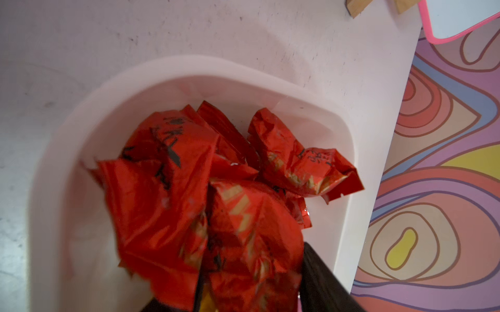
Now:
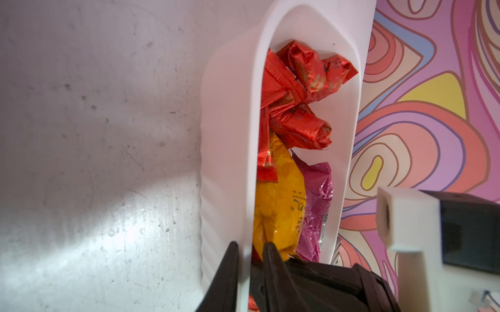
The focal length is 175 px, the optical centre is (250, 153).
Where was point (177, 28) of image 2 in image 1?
[96, 86]
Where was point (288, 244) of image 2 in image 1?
out of view
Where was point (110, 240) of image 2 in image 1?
out of view
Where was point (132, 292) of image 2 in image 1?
out of view
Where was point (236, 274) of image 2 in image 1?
moved
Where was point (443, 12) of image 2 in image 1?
out of view
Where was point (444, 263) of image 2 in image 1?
moved
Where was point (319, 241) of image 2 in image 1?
out of view
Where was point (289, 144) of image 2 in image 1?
hidden
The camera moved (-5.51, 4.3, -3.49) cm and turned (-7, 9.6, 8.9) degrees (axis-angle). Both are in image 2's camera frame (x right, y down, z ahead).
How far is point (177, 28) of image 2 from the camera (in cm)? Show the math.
In image 1: (96, 86)
Lens distortion: small, but non-square pixels can throw off triangulation
Depth by eye ~ 10.7 cm
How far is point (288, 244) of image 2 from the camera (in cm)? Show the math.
In image 1: out of view, so can't triangulate
Depth by eye ~ 13.3 cm
